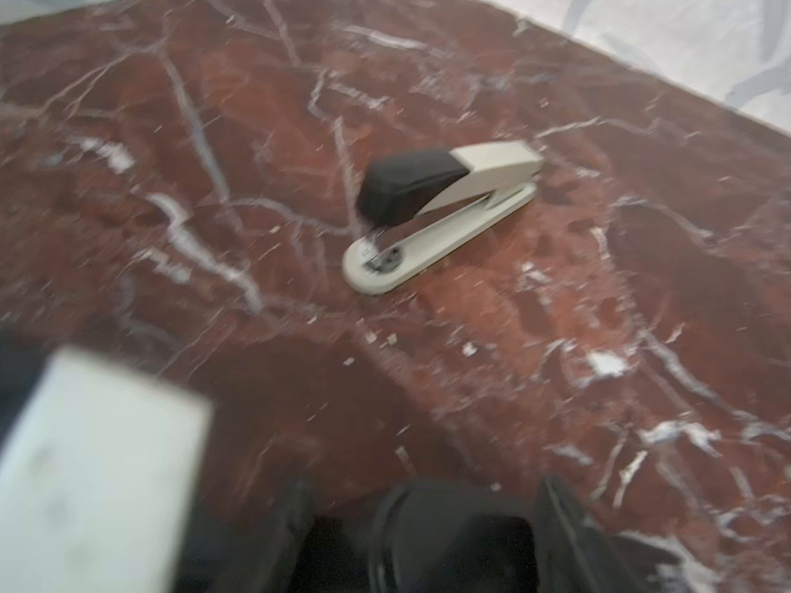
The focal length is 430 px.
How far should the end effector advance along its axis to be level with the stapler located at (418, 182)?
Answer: ~147 mm
